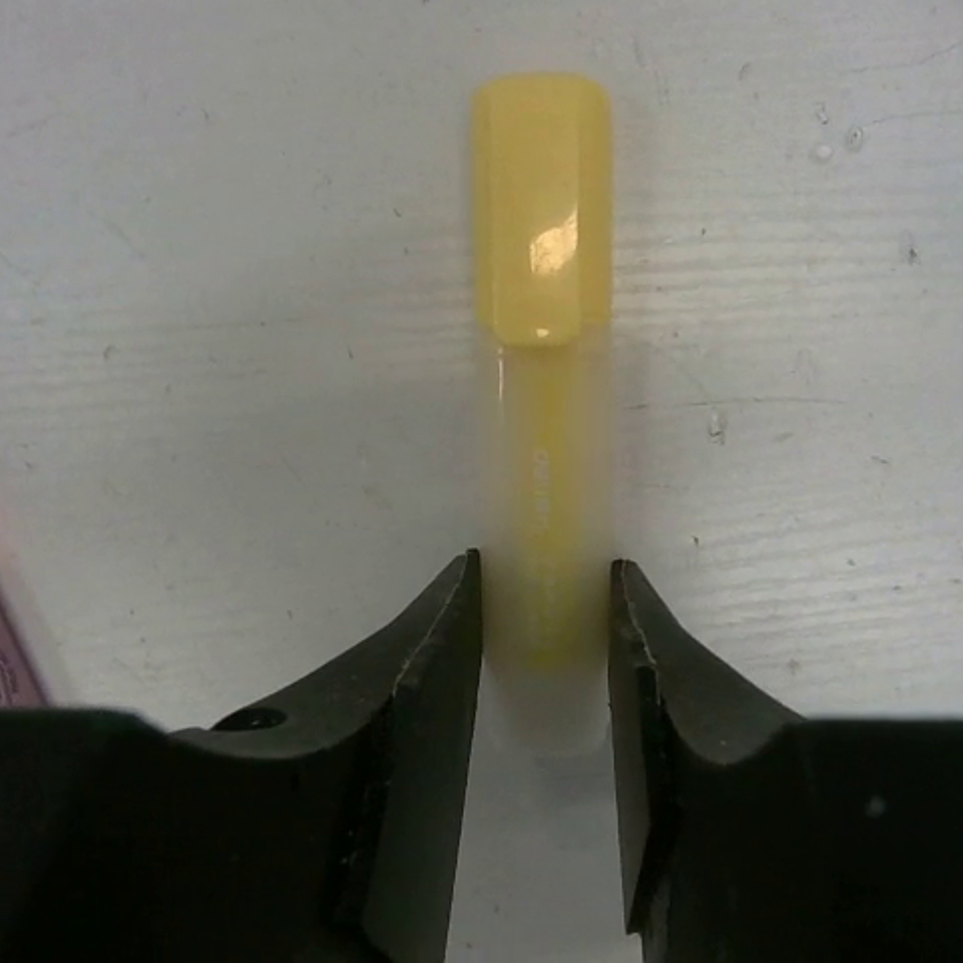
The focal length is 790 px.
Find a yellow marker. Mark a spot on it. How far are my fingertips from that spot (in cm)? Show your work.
Where the fingertips would meet: pixel (548, 581), depth ≈ 14.9 cm
Yellow marker: pixel (544, 141), depth ≈ 12.8 cm
Ahead = object depth − fingertip depth = 12.8 − 14.9 = -2.1 cm
Right of the fingertips ≈ 0.0 cm
Down from the fingertips ≈ -7.4 cm
Total distance = √(ahead² + right² + down²) = √((-2.1)² + 0.0² + (-7.4)²) = 7.7 cm
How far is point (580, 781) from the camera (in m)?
0.16
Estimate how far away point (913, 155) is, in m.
0.14
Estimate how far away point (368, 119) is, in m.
0.14
